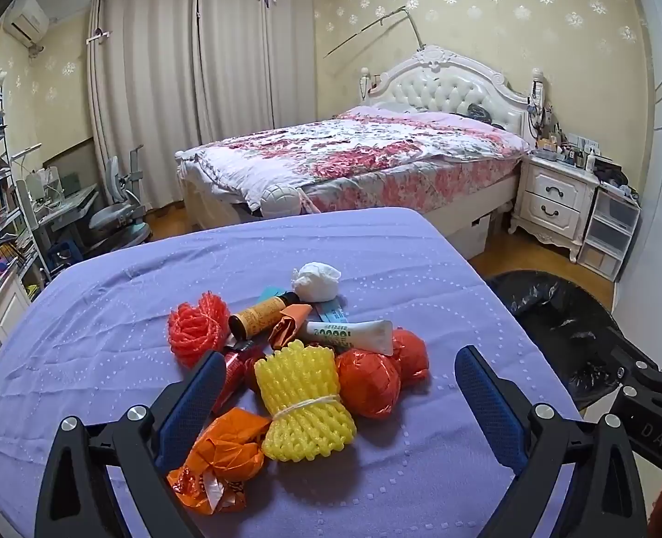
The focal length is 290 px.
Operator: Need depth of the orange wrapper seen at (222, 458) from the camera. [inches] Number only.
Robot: 4.7
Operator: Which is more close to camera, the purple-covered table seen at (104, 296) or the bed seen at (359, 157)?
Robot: purple-covered table
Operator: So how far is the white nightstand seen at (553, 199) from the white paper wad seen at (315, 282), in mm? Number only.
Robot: 1753
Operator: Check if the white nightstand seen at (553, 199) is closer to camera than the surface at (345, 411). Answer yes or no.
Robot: No
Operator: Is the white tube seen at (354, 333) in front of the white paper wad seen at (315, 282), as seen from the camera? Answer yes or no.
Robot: Yes
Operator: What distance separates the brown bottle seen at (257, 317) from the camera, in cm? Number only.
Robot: 23.3
